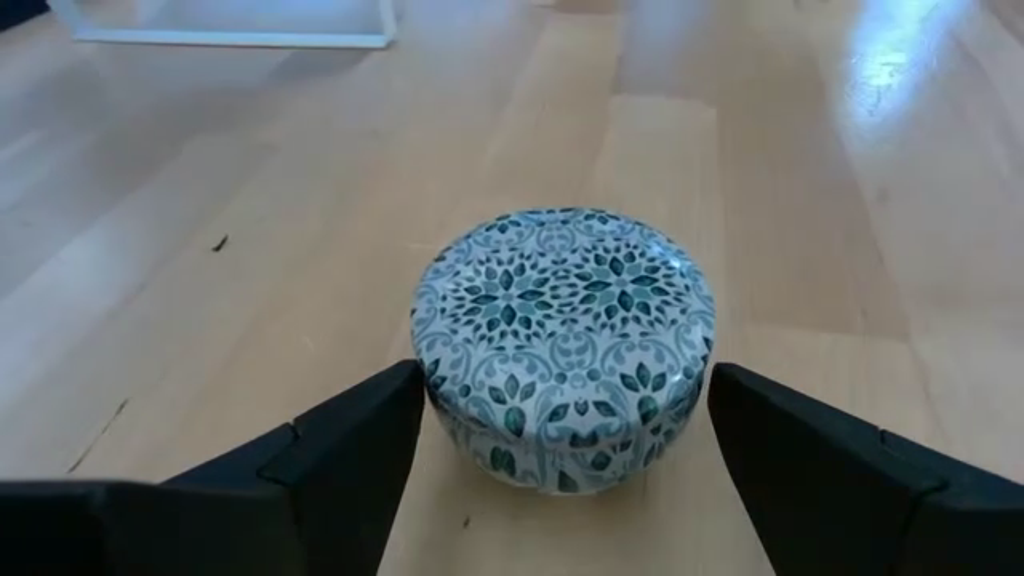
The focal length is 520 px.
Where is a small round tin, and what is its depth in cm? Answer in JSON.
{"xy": [559, 335], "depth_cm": 9.7}
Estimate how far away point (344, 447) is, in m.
0.070
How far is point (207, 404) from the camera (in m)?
0.144
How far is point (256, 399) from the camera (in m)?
0.144
